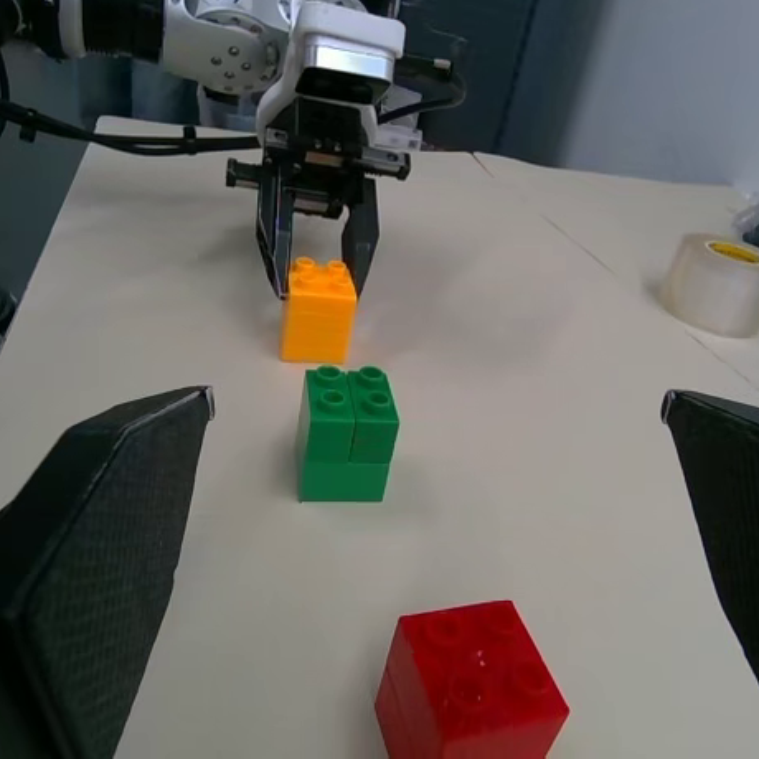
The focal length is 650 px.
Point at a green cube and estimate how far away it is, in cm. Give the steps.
Pixel: (368, 383)
Edges: (355, 415), (398, 415)
Span in pixels = 398 − 355 = 43 px
True span ≈ 1.5 cm
Distance from the camera = focal length × true span / span in pixels = 650 × 1.5 / 43 = 22.7 cm
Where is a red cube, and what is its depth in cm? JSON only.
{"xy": [467, 692], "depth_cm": 14.1}
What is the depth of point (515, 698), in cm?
14.2
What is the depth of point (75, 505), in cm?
6.2
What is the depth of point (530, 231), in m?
0.560
